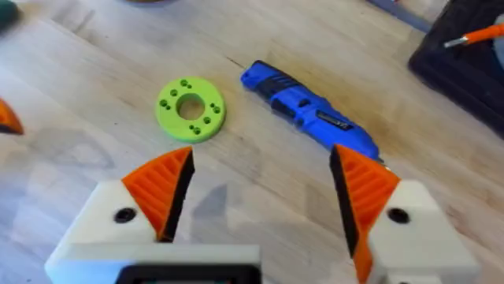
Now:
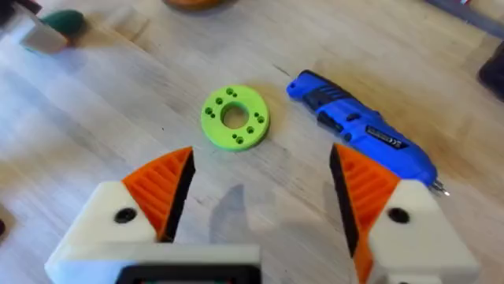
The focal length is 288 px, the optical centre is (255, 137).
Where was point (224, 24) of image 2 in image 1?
[174, 17]
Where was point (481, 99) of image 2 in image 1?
[411, 84]
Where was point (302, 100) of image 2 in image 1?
[256, 89]
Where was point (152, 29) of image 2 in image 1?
[97, 21]
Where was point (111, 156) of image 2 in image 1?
[58, 154]
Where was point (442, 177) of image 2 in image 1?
[383, 155]
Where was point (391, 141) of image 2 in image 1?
[339, 124]
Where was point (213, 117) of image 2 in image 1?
[169, 109]
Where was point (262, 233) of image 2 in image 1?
[224, 220]
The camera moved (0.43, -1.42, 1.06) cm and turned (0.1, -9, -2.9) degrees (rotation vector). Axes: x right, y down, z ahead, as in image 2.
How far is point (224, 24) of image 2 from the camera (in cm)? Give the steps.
In image 1: (174, 17)
Lens distortion: small
Without the rotation = (174, 17) rotated by (-0.1, 9, 2.9) degrees = (227, 18)
Disparity in y = 18 - 24 = -6 px, too small to triangulate
Estimated depth ≈ 43.6 cm
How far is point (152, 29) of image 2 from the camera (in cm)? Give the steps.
In image 1: (97, 21)
Lens distortion: small
Without the rotation = (97, 21) rotated by (-0.1, 9, 2.9) degrees = (157, 23)
Disparity in y = 23 - 29 = -6 px, too small to triangulate
Estimated depth ≈ 43.7 cm
